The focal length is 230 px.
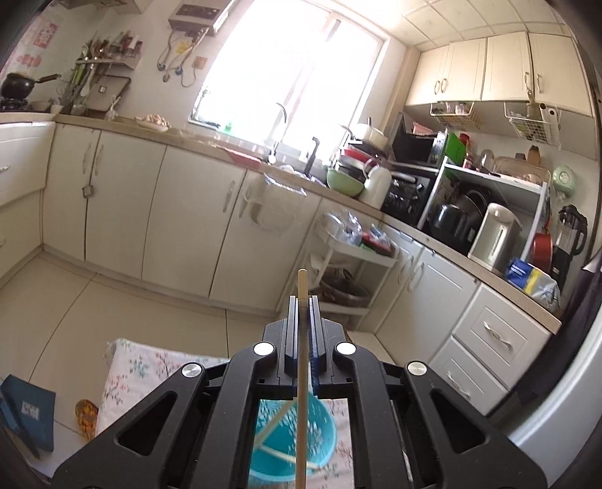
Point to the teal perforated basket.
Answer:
(290, 440)

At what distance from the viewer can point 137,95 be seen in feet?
3.261

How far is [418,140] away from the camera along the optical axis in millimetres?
1334

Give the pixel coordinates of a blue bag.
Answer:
(26, 414)

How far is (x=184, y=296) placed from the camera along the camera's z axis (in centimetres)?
107.3

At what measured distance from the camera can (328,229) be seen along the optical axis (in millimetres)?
963

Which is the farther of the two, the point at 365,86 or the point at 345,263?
the point at 365,86

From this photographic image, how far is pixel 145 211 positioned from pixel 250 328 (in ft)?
2.563

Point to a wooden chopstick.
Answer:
[301, 361]

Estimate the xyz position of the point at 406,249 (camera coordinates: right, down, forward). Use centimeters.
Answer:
(49.4, 2.4, 99.1)

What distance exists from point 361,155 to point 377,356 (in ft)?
3.495

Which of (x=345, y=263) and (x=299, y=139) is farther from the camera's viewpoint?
(x=299, y=139)

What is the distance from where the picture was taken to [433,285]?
2.667 ft

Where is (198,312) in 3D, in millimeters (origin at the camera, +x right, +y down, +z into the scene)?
(-520, 350, 1068)

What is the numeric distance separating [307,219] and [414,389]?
1.045m

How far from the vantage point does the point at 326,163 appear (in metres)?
1.602

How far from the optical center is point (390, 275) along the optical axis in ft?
3.431

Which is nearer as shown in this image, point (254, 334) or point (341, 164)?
point (254, 334)

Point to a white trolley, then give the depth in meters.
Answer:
(346, 263), 1.193 meters

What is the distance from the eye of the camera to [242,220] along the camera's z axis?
39.45 inches

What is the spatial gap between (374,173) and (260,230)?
0.693 m
